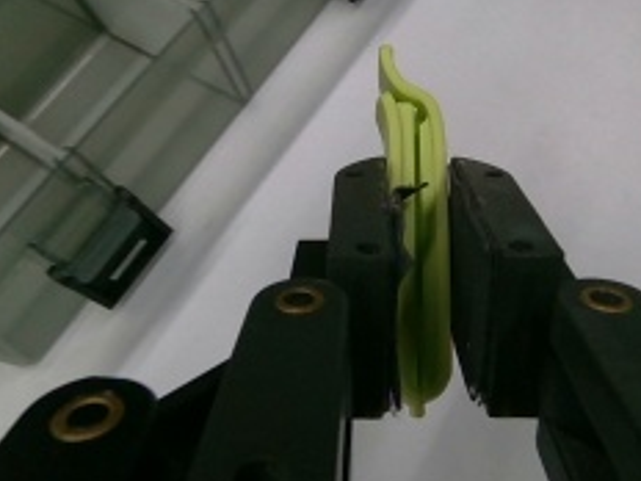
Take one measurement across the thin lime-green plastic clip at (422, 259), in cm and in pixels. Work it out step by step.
Real span ≈ 5.0 cm
Endpoints: (408, 82), (433, 396)
Apparent span = √((433 - 408)² + (396 - 82)²) = 315 px
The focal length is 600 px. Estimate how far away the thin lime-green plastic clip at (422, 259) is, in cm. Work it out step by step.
Distance from the camera = focal length · real span / apparent span = 600 · 5.0 / 315 = 9.5 cm
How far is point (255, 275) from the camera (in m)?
0.163
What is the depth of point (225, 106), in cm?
17.5
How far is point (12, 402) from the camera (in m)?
0.156
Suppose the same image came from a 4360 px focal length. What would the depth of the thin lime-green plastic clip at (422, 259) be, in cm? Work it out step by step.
Distance from the camera = focal length · real span / apparent span = 4360 · 5.0 / 315 = 69.2 cm
